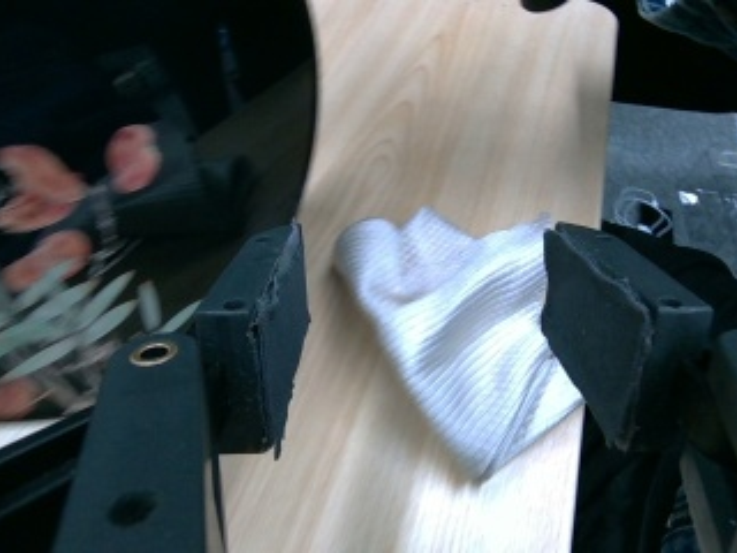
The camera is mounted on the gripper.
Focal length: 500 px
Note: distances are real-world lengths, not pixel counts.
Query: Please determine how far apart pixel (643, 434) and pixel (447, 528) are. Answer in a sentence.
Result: Measured in 3D, the distance from pixel (643, 434) to pixel (447, 528) is 104 mm.
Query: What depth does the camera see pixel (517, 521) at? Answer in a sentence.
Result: The distance from the camera to pixel (517, 521) is 166 mm.
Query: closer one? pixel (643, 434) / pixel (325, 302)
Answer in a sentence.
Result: Looking at pixel (643, 434) and pixel (325, 302), the camera sits closer to pixel (643, 434).
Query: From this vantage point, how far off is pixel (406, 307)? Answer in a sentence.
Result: Relative to the camera, pixel (406, 307) sits at a depth of 176 mm.
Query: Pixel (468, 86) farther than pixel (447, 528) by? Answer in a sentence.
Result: The distance from the camera to pixel (468, 86) exceeds that to pixel (447, 528) by 142 mm.
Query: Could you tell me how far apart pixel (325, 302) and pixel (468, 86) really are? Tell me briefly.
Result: Straight-line distance, pixel (325, 302) to pixel (468, 86): 179 mm.
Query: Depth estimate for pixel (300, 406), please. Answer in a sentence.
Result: The depth of pixel (300, 406) is 187 mm.
